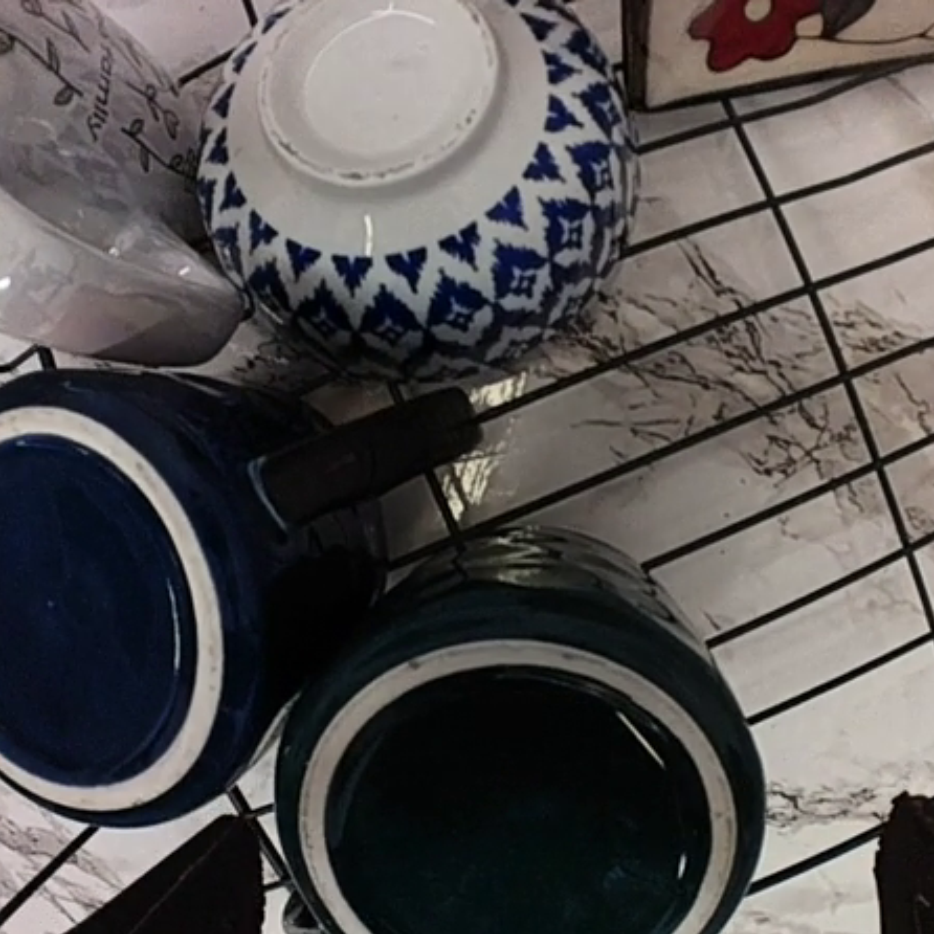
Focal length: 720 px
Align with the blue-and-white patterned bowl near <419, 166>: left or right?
left
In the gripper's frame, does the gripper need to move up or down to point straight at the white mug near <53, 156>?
up
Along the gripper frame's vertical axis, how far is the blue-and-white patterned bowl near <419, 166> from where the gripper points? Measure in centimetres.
up: 8.9
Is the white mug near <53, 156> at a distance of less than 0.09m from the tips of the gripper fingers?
no
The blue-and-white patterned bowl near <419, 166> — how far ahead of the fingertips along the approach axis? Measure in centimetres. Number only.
7.5
